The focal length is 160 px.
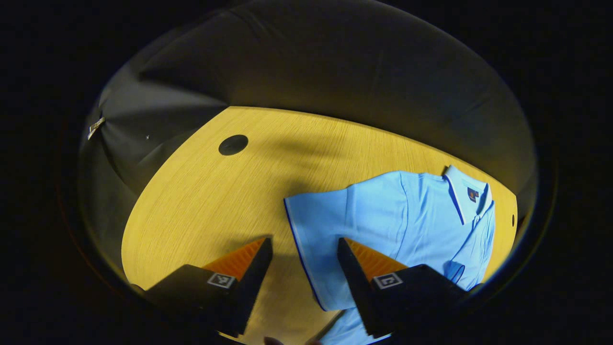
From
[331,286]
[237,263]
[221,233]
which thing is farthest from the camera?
[221,233]

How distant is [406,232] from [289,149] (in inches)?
7.80

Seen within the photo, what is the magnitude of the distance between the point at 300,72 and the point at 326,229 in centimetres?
23.3

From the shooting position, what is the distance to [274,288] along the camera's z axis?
10.9 centimetres

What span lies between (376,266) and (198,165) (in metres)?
0.26

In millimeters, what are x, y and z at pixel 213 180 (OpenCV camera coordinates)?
(-124, 9, 180)

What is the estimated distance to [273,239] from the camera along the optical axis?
0.14 m

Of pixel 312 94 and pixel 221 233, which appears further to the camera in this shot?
pixel 312 94

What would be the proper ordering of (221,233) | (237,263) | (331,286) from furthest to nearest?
(221,233) → (331,286) → (237,263)

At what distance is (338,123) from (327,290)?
0.28 m

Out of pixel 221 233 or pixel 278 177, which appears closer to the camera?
pixel 221 233

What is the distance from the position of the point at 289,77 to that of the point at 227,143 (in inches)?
6.14

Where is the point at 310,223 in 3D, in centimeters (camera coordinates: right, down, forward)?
(0.5, 5.7, 15.4)

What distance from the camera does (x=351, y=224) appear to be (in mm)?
152

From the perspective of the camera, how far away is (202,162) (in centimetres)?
20.2

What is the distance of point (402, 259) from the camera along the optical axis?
0.12m

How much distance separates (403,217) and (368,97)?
19.1 centimetres

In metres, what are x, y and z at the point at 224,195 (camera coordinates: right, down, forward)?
(-0.100, 0.028, 0.167)

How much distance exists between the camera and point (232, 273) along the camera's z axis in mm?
70

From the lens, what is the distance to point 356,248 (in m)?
0.11

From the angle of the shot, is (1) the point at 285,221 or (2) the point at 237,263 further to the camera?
(1) the point at 285,221

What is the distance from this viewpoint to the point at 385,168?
0.19 metres

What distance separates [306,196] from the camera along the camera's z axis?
0.566ft
